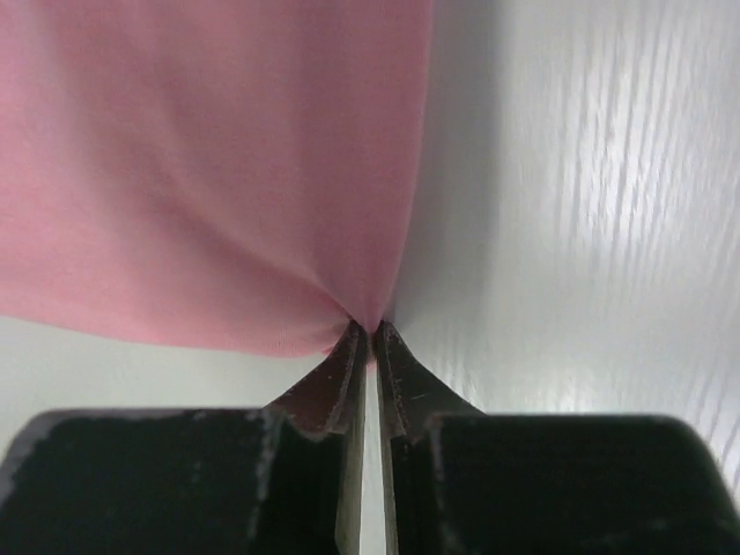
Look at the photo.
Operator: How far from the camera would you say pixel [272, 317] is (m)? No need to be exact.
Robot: I'd estimate 0.16 m.
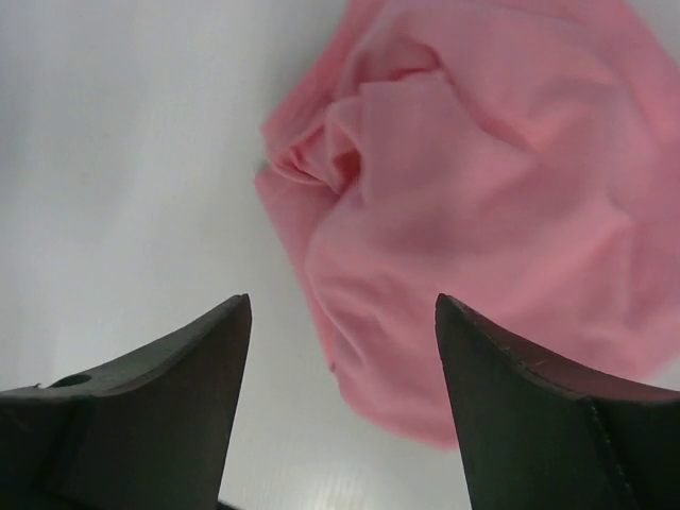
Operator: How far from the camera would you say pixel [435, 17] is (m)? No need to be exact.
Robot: I'd estimate 0.24 m.
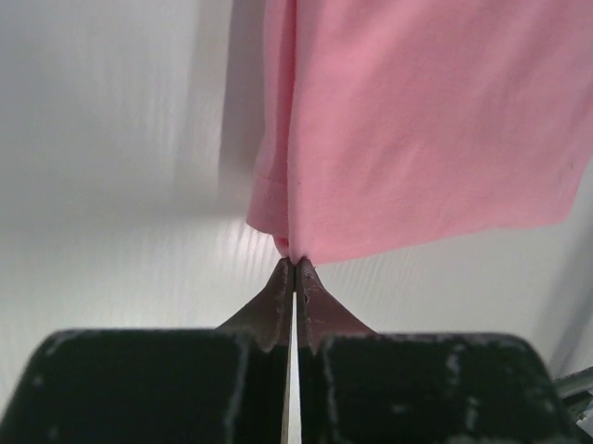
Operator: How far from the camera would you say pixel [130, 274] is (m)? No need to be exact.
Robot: I'd estimate 0.15 m.
